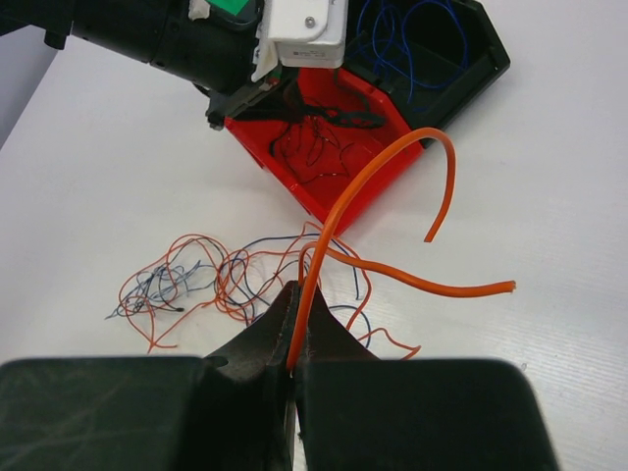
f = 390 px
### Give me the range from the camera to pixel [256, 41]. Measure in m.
0.276 metres

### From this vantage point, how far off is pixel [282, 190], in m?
0.440 metres

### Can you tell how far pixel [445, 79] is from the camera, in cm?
41.4 centimetres

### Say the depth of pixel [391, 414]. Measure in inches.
1.2 inches

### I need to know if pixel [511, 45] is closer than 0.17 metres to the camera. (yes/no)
No

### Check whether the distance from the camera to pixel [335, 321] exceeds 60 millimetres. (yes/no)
Yes

